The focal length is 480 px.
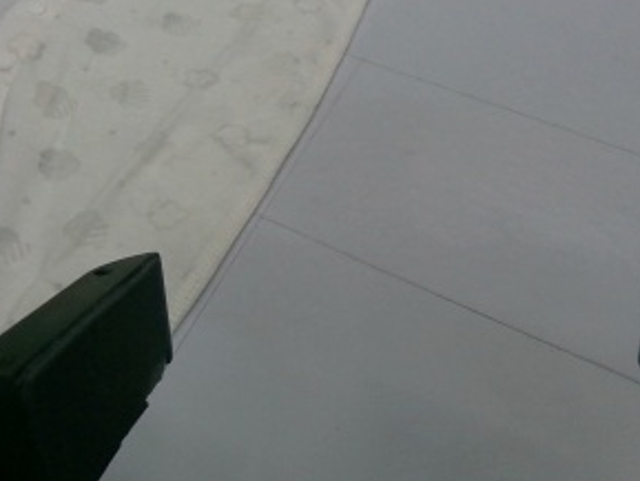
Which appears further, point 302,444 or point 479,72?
point 479,72

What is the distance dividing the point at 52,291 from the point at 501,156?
18.4 centimetres

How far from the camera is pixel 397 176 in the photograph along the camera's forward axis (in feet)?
0.648

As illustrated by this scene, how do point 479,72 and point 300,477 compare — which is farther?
point 479,72

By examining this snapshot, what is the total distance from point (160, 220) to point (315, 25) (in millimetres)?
120

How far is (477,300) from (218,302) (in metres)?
0.096

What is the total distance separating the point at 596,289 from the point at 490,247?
1.61 inches

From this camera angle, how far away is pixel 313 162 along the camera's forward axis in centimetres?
20.4

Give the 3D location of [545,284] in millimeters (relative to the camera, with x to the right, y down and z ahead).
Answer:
(84, 16, 172)

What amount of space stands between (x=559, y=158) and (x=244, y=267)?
136 millimetres

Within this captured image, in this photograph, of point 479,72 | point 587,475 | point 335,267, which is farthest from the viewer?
point 479,72

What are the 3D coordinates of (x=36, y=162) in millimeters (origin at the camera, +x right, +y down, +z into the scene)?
(-119, -33, 212)

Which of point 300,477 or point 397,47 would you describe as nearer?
point 300,477

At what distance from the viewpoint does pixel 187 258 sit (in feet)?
0.622

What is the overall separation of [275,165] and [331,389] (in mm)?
94

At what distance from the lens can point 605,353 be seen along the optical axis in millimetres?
159

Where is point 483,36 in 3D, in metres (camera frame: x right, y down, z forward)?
(0.078, -0.097, 0.225)

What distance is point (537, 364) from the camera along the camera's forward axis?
16.1 cm

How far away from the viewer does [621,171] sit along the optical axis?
0.187 m

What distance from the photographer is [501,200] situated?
0.188 metres

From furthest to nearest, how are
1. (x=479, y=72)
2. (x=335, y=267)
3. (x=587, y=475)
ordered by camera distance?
(x=479, y=72), (x=335, y=267), (x=587, y=475)

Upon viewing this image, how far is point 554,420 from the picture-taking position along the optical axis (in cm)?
15.3

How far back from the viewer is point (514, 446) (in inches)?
5.95
